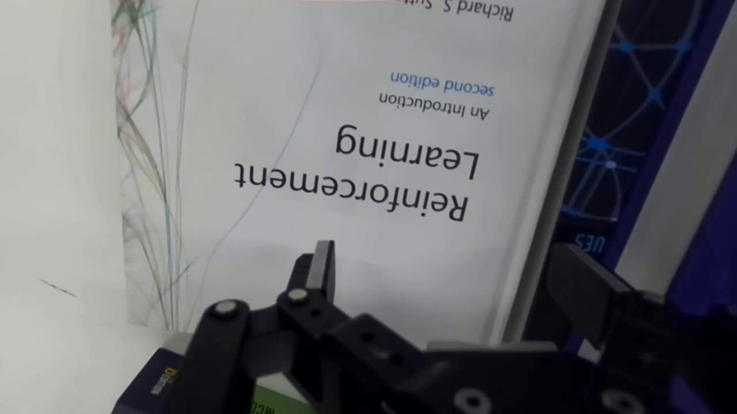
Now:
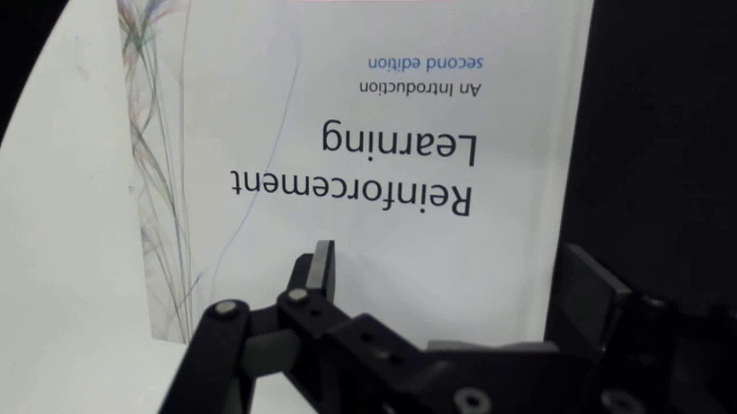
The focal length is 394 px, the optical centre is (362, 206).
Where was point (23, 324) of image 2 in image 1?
out of view
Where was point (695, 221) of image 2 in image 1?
hidden
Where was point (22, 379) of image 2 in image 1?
out of view
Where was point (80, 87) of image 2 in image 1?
out of view
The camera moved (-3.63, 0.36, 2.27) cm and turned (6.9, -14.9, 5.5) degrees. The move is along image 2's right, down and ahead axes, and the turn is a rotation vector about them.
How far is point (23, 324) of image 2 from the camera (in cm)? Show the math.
Same point in image 1: out of view, so can't triangulate
Depth by eye ~ 29.4 cm
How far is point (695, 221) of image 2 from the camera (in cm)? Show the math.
Same point in image 1: hidden, so can't triangulate
Depth by eye ~ 16.9 cm
